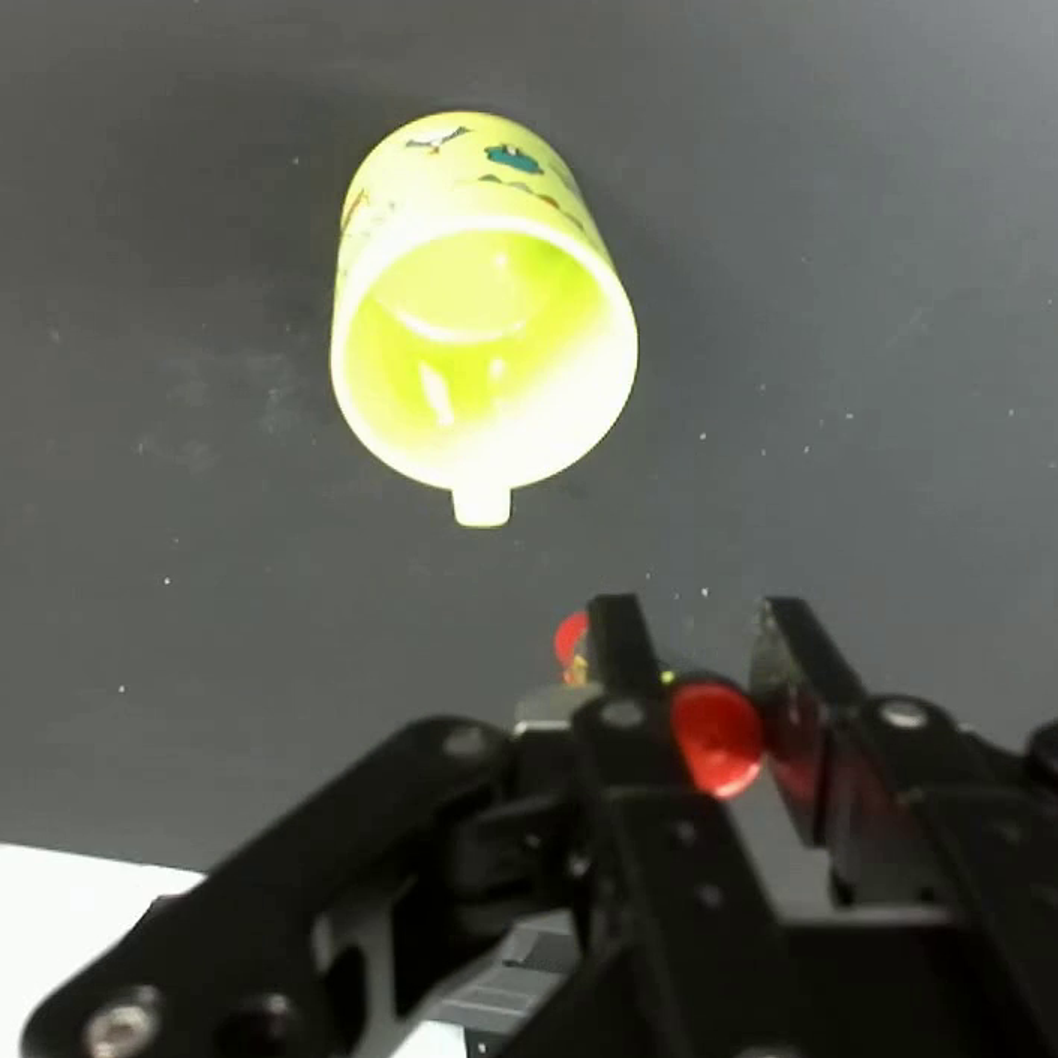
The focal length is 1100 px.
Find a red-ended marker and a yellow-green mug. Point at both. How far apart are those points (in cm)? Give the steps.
Red-ended marker: at (712, 714), depth ≈ 15.8 cm
Yellow-green mug: at (484, 316), depth ≈ 38.4 cm
Difference in the image plane ≈ 11.1 cm
Depth difference = 38.4 − 15.8 = 22.6 cm
Straight-line distance = √(difference in the image plane² + depth difference²) = √(11.1² + 22.6²) = 25.2 cm
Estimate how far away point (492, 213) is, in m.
0.28
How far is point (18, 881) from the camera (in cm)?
101.1
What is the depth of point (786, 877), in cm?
65.1
